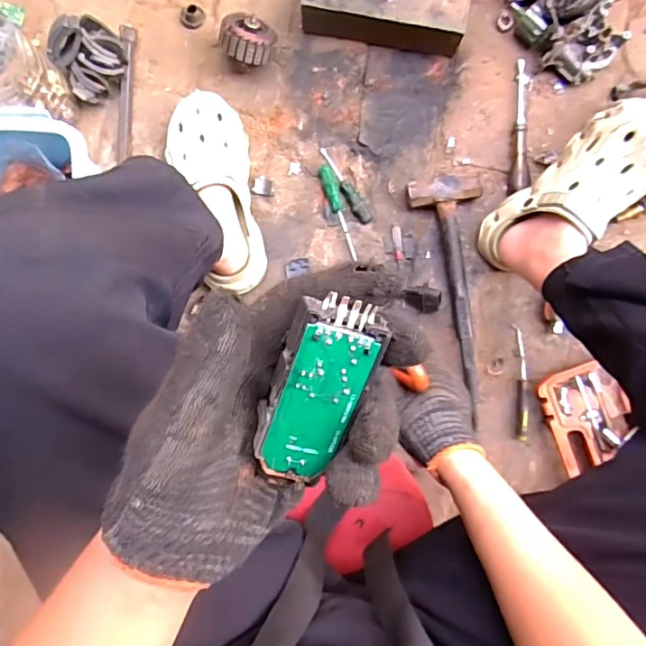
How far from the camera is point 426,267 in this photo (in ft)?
2.454

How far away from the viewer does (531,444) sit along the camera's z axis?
75.0 cm

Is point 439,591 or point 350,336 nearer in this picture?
point 350,336

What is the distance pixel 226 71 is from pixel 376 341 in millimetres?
674

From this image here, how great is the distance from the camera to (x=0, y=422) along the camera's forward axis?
0.909 ft

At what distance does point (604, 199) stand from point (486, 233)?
147 mm

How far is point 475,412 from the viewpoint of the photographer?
744 millimetres

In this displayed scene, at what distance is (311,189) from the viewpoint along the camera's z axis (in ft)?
2.456

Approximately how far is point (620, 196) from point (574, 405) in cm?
28.8

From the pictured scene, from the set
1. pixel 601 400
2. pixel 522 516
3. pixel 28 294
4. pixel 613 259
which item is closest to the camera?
pixel 28 294

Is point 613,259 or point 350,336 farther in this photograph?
point 613,259

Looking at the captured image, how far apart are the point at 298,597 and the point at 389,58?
0.686 m

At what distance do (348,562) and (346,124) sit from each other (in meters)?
0.567

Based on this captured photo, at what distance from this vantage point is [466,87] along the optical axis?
73.9 centimetres

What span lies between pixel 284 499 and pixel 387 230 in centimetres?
57.3

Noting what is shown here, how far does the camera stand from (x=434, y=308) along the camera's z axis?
2.386ft

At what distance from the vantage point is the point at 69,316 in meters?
0.281

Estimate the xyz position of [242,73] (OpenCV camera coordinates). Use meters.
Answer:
(-0.115, -0.355, 0.742)

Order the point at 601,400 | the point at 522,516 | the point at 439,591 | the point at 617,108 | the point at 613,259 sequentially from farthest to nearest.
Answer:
1. the point at 601,400
2. the point at 617,108
3. the point at 613,259
4. the point at 439,591
5. the point at 522,516

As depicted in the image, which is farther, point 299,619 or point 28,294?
point 299,619

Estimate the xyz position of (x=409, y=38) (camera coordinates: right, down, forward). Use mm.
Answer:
(119, -395, 723)

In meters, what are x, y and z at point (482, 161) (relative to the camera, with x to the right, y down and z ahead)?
(0.226, -0.230, 0.742)

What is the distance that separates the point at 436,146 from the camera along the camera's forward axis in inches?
29.22
